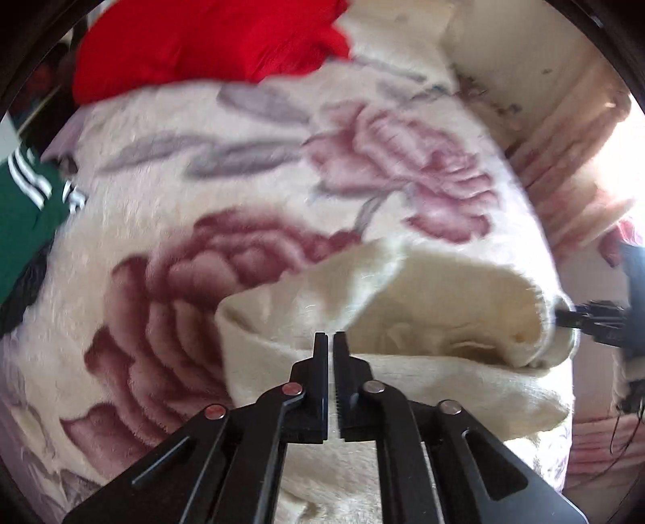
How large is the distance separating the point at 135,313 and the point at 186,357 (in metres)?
0.082

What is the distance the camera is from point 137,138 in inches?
11.96

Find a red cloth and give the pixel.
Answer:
[201,44]

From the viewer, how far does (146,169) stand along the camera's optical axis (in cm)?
28.6

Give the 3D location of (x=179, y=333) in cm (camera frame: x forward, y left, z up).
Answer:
(21.8, 14.8, -6.0)

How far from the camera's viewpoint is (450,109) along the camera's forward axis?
25.82 inches

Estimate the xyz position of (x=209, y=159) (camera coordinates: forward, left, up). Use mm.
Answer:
(318, 173, 174)

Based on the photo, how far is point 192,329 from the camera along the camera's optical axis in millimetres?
223

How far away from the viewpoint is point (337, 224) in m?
0.328

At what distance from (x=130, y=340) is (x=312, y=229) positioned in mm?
261

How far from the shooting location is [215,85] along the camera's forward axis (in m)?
0.407

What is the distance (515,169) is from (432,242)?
144.8 cm

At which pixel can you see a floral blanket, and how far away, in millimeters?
(201, 134), 334 millimeters

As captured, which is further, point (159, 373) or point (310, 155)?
point (310, 155)

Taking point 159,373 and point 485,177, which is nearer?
point 159,373

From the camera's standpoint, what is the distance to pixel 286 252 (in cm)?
28.9

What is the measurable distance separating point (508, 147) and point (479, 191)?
1.191 meters

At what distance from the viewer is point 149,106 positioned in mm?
348

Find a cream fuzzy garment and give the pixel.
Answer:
[443, 290]

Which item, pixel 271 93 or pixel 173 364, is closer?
pixel 173 364
